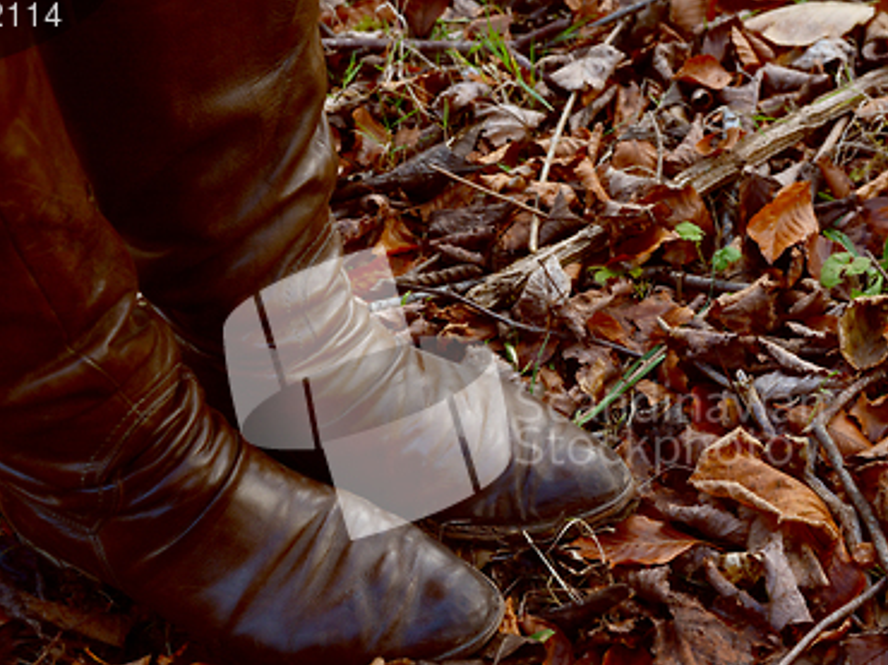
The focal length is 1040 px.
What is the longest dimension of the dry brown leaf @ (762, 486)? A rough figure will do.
about 3 inches
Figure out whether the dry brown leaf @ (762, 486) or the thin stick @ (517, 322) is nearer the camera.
the dry brown leaf
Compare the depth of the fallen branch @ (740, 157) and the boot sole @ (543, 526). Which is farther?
the fallen branch
